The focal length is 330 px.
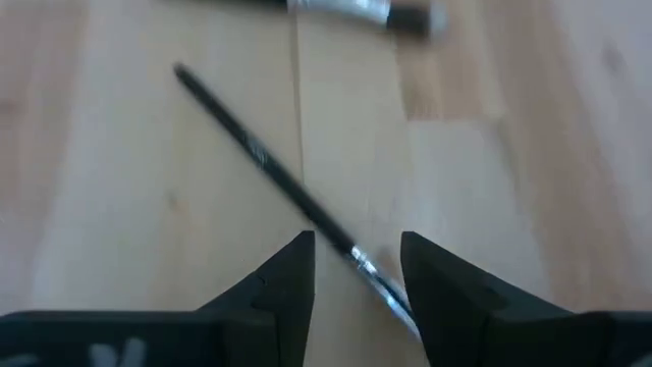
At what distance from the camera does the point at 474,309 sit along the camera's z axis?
62mm

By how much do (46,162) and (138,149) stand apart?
3.4 centimetres

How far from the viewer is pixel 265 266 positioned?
7.8 centimetres

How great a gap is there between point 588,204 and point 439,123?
65 millimetres

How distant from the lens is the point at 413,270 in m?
0.093

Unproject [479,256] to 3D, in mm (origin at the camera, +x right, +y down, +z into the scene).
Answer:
(55, 26, 119)

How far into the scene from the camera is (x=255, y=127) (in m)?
0.132

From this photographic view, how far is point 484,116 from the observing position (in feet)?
0.450

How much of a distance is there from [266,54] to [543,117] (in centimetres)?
12.1

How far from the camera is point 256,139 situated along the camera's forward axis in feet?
0.427

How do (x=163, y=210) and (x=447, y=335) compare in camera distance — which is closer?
(x=447, y=335)

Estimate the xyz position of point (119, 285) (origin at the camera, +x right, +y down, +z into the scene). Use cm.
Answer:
(-7.1, 3.4, 11.2)

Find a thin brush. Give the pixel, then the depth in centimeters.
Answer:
(267, 167), 12.6 centimeters

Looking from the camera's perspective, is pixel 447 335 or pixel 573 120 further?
pixel 573 120

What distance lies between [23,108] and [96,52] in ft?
0.117

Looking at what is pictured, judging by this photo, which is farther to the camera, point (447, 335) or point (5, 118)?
point (5, 118)

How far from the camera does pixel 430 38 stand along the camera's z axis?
149mm

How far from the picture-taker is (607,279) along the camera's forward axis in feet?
0.387
